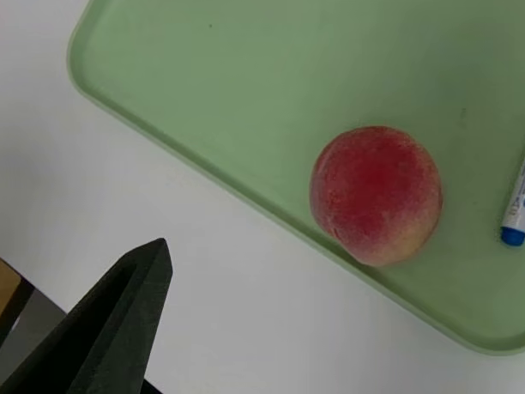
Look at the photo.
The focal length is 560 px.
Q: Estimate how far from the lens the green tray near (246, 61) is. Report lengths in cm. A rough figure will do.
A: 37 cm
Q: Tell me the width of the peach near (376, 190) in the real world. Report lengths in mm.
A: 72 mm
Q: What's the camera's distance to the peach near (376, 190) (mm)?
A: 272 mm
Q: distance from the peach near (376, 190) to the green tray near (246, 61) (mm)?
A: 164 mm
